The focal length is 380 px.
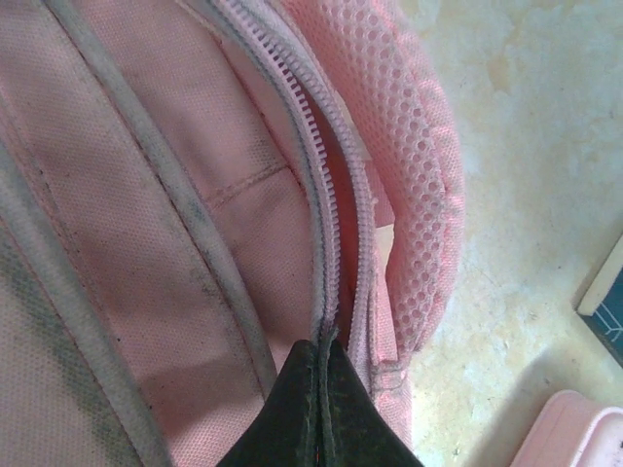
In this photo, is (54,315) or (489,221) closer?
(54,315)

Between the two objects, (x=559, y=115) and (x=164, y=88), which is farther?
(x=559, y=115)

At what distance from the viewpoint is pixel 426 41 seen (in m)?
0.174

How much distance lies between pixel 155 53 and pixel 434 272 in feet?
0.352

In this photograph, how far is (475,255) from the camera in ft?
0.577

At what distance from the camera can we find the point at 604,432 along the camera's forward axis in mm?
164

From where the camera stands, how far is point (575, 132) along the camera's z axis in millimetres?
203

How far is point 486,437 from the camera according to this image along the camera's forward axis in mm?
172

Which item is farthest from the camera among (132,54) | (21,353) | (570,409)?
(570,409)

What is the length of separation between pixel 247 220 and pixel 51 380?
0.068 meters

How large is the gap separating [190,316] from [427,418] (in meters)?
0.114

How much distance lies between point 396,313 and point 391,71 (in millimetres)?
66

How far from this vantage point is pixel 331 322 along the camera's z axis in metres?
0.097

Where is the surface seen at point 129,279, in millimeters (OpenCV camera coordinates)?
(-52, 14, 111)

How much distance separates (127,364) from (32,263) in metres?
0.038

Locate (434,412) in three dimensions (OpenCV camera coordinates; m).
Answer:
(0.055, 0.078, 0.165)

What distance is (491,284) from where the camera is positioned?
0.178 metres

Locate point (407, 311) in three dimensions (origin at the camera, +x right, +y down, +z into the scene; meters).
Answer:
(0.028, 0.022, 0.107)

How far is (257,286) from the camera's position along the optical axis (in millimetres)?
121

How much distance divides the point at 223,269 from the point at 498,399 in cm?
14.5

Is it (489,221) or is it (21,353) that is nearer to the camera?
(21,353)

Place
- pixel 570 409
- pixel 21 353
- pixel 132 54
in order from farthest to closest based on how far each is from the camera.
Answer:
pixel 570 409
pixel 132 54
pixel 21 353

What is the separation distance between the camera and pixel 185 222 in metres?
0.113
